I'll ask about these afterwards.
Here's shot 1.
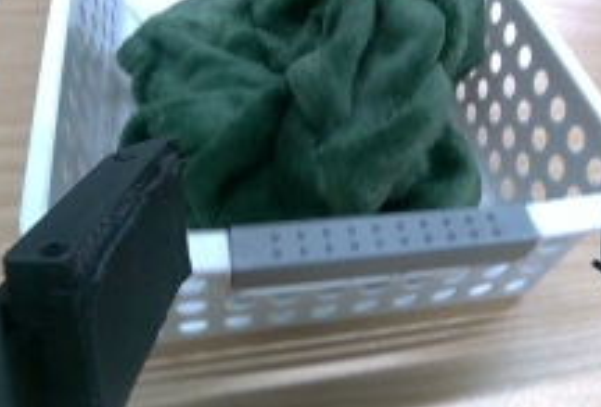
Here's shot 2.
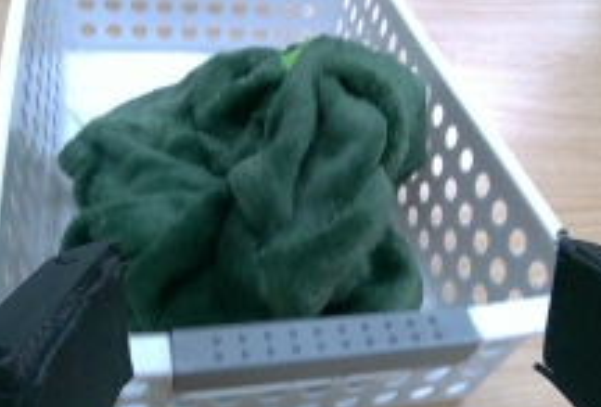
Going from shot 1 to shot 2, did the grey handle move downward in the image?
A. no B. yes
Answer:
B
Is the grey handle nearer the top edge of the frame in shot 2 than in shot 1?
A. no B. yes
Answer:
A
